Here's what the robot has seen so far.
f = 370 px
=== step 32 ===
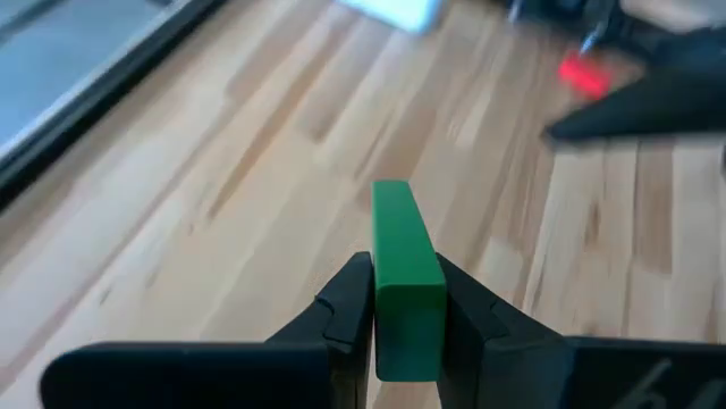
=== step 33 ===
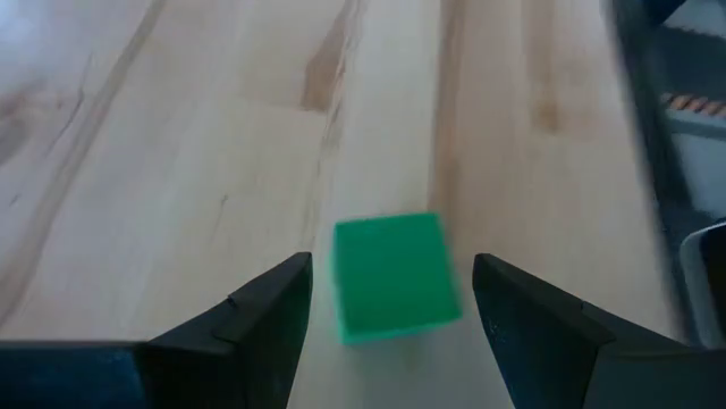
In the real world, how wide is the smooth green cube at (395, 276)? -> My estimate is 33 mm.
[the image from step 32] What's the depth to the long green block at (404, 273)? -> Its depth is about 82 mm.
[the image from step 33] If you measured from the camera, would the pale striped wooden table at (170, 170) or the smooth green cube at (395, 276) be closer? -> Pretty sure it's the smooth green cube.
